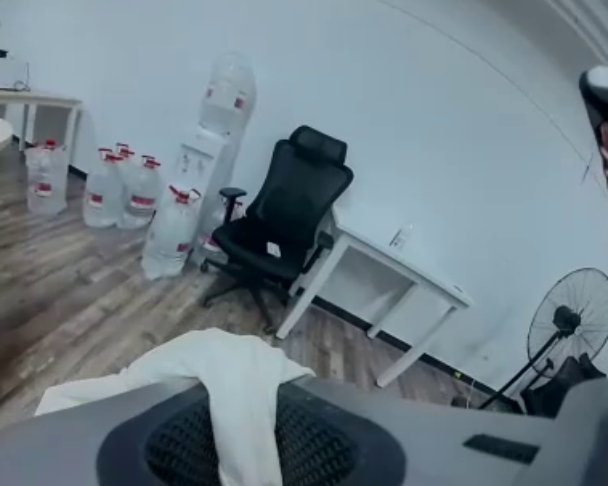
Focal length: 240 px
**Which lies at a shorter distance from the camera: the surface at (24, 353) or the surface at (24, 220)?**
the surface at (24, 353)

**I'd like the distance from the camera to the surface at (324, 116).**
1.63 m

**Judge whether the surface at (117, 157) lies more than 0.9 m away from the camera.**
yep

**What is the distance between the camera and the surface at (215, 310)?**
1.40 m

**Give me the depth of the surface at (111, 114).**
1.65 m

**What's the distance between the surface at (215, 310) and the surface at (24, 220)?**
1.60 m

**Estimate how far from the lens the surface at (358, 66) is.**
1.52 m

